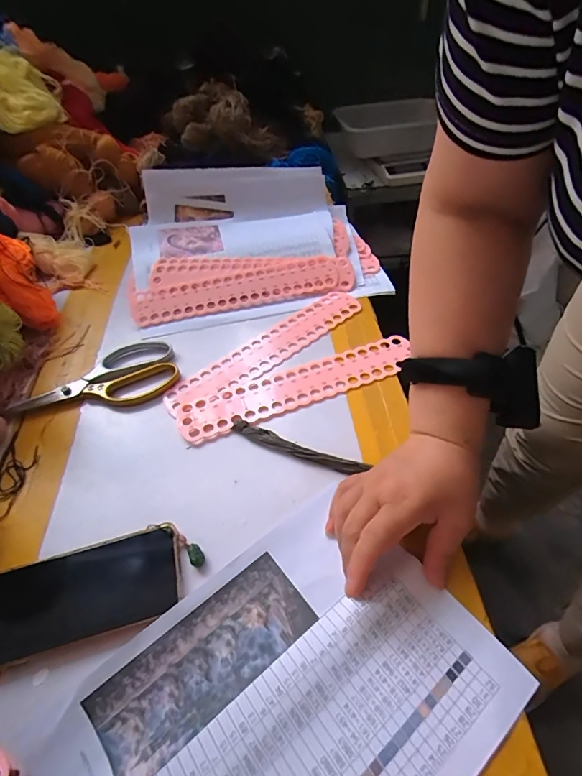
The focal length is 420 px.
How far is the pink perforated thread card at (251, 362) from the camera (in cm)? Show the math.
Opposite edges: (168, 411), (354, 298)
True span ≈ 27.9 cm
Span in pixels = sqrt((354 - 168)^2 + (411 - 298)^2) = 218 px
Distance from the camera = focal length * true span / span in pixels = 420 * 27.9 / 218 = 53.8 cm
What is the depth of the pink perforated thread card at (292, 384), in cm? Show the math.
Opposite edges: (178, 427), (408, 347)
True span ≈ 28.4 cm
Span in pixels = sqrt((408 - 178)^2 + (427 - 347)^2) = 244 px
Distance from the camera = focal length * true span / span in pixels = 420 * 28.4 / 244 = 48.9 cm
